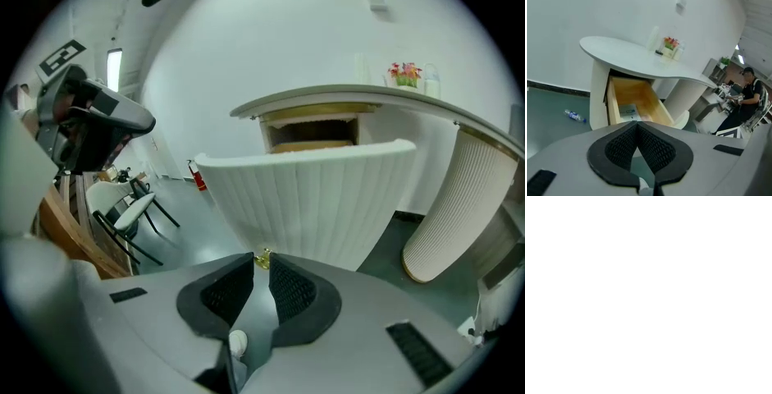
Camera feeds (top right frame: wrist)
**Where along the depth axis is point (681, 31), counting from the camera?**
Around 74.1 cm.

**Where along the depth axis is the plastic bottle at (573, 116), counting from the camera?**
Around 62.5 cm.

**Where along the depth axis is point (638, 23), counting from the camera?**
Around 56.2 cm.

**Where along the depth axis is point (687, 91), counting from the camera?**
Around 79.7 cm.

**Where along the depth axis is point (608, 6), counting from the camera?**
Around 37.7 cm.

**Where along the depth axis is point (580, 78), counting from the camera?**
Around 69.4 cm.

